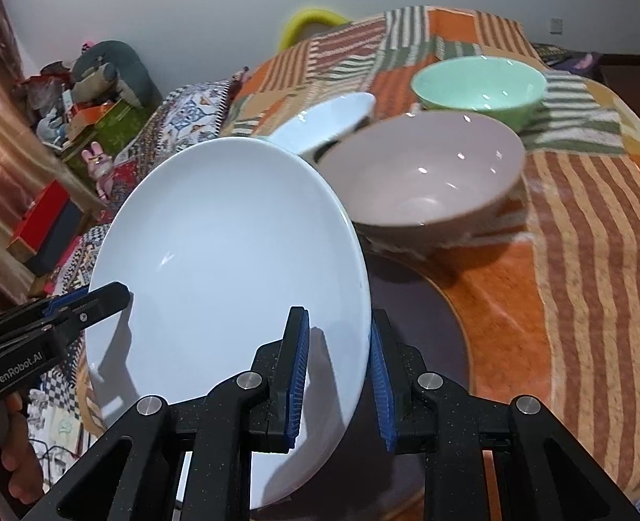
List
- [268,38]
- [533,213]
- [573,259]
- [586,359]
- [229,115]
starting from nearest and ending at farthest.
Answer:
[586,359], [573,259], [533,213], [229,115], [268,38]

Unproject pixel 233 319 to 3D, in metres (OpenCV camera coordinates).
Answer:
(-0.042, 0.029, 0.153)

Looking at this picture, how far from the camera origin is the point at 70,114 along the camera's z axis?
3.873 ft

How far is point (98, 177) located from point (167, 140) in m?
0.37

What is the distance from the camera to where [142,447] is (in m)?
0.05

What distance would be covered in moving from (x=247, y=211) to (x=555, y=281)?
0.616 ft

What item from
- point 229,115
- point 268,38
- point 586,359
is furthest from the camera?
point 268,38

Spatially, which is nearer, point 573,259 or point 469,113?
point 573,259

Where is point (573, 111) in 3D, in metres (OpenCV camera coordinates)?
(0.274, -0.157, 0.245)

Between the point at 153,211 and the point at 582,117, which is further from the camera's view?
the point at 582,117

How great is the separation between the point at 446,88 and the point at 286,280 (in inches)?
12.12

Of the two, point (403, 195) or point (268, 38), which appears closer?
point (403, 195)

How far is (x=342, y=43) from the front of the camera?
640 millimetres

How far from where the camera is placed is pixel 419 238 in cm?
18.3

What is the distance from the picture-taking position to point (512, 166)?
177 millimetres

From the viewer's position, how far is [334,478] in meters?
0.15

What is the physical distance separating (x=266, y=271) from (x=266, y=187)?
0.129 ft

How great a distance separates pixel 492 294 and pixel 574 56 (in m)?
1.51

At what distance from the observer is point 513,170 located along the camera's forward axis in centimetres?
17.2

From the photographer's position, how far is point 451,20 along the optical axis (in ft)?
1.73

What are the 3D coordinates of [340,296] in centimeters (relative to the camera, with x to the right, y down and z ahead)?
(0.7, 1.4, 12.2)

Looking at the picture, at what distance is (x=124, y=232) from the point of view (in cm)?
18.5

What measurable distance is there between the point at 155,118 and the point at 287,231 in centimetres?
98.0
